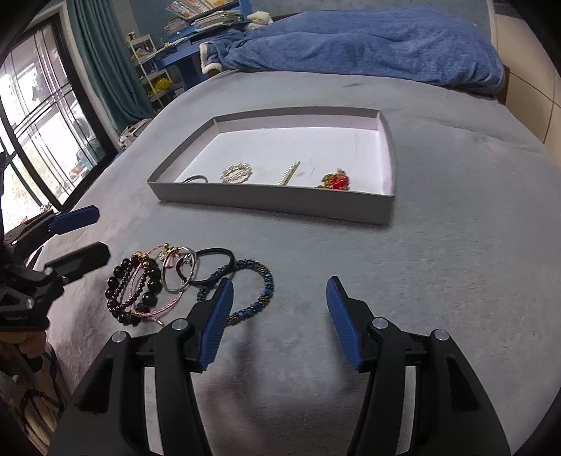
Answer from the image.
Along the camera's viewing axis, the point at <131, 264> is 20 centimetres out.
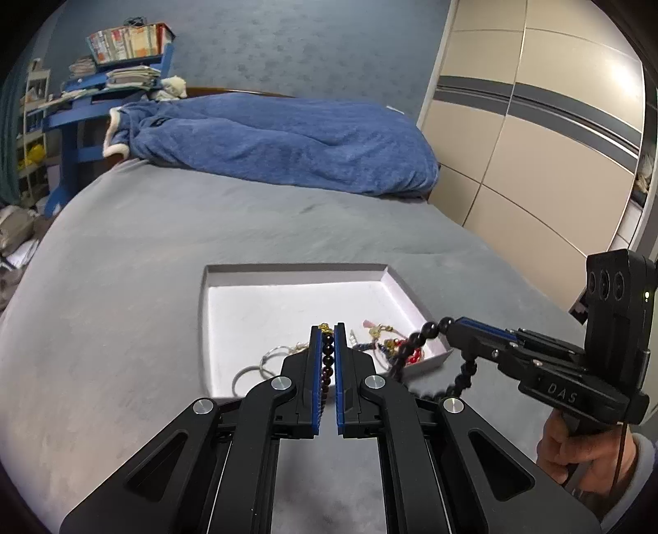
Along the camera's viewing axis, the point at <172, 87> is 96 centimetres out.
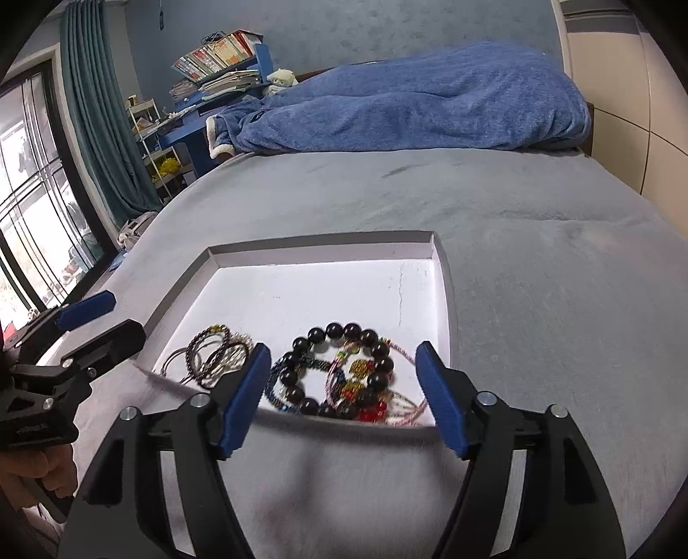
Along the camera's viewing axis, the point at <398, 390> is 17 centimetres out.
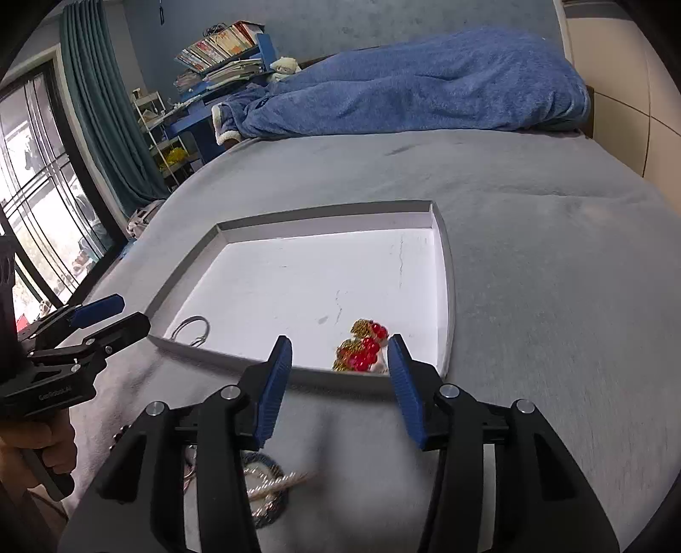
Along the camera's viewing axis, the point at <507, 275> is 21 centimetres out.
